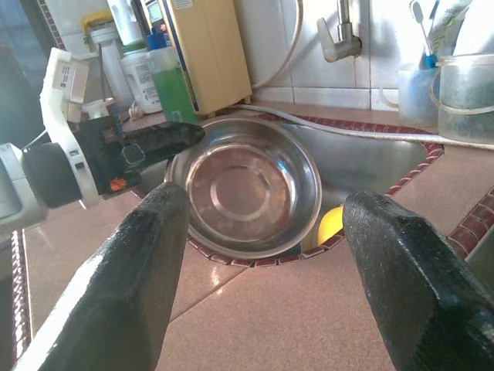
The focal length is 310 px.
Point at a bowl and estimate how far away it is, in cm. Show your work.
Location: (249, 177)
Opposite edges: (193, 146), (304, 236)
Size in pixels = sqrt((304 - 193)**2 + (236 - 146)**2) = 143 px
Real size ~ 13.2 cm
Depth = focal length * real size / size in pixels = 310 * 13.2 / 143 = 28.6 cm
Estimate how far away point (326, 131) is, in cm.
52.7
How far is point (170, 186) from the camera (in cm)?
9.8
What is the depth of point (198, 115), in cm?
70.2
